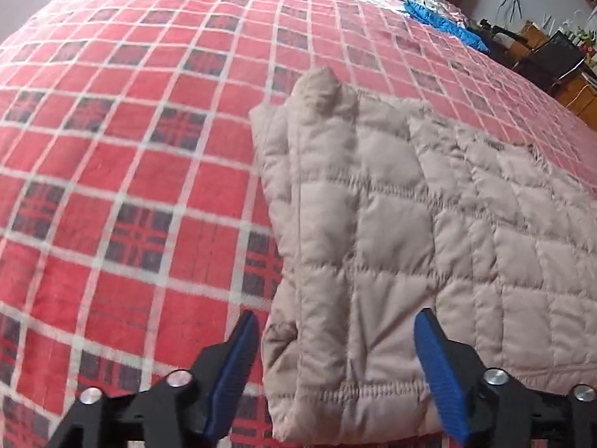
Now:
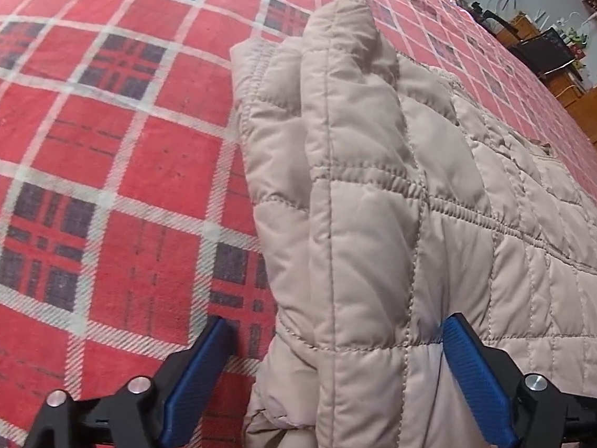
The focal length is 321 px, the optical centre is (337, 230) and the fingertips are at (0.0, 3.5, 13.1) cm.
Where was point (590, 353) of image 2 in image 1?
[556, 306]
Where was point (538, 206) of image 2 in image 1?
[485, 190]
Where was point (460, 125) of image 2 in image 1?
[412, 140]
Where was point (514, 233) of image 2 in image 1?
[453, 207]
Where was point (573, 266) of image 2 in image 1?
[534, 234]
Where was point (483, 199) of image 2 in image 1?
[419, 184]
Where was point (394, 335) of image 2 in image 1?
[340, 261]
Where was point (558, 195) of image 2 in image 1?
[521, 181]
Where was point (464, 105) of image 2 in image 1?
[419, 125]
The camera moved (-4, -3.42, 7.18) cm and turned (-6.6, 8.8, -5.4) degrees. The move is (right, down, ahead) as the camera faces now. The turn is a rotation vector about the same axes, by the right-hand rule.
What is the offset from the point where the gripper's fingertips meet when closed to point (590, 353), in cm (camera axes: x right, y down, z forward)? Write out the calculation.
In image 1: (556, 306)
Lens distortion: too large to triangulate
Depth by eye ≈ 15.2 cm
Right of the camera ≈ 16.8 cm
Down from the camera ≈ 8.2 cm
Offset = (right, down, depth) − fingertips = (16.8, 8.2, 15.2) − (0.0, 3.5, 13.1) = (16.8, 4.7, 2.1) cm
Would closing now pinch that exact spot? no
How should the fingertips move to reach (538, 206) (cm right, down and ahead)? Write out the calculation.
In image 1: (485, 190)
Lens distortion: too large to triangulate
Depth by eye ≈ 17.1 cm
Right of the camera ≈ 12.4 cm
Down from the camera ≈ -1.5 cm
Offset = (right, down, depth) − fingertips = (12.4, -1.5, 17.1) − (0.0, 3.5, 13.1) = (12.4, -5.0, 4.0) cm
Would closing now pinch that exact spot? no
